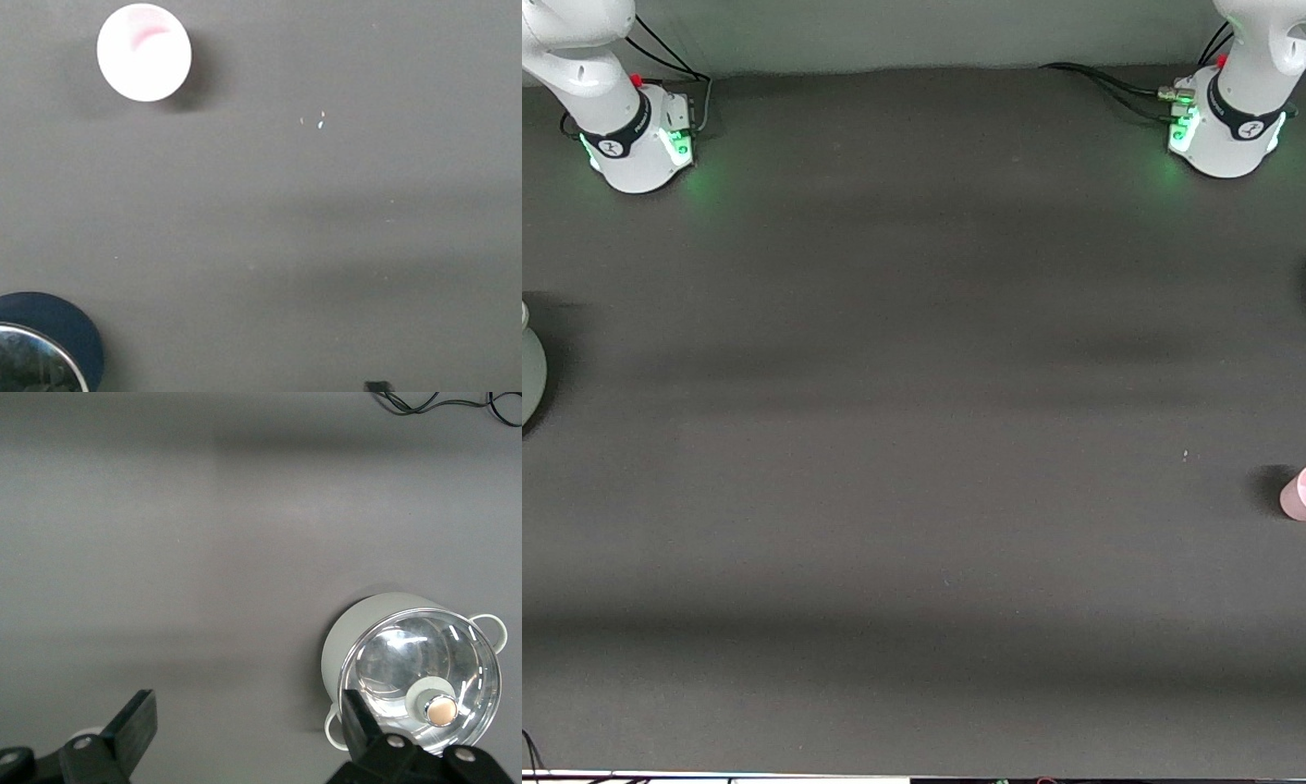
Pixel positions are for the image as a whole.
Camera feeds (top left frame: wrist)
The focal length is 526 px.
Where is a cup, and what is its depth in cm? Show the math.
Position in the image: (143, 52)
Edge pixels: (143, 4), (143, 102)
Span in the image = 102 − 4 = 98 px
Actual span ≈ 7.9 cm
Depth = focal length × actual span ÷ span in the image = 526 × 7.9 ÷ 98 = 42.4 cm
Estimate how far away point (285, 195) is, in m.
0.545
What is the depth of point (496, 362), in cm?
60.6
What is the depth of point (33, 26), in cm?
49.4
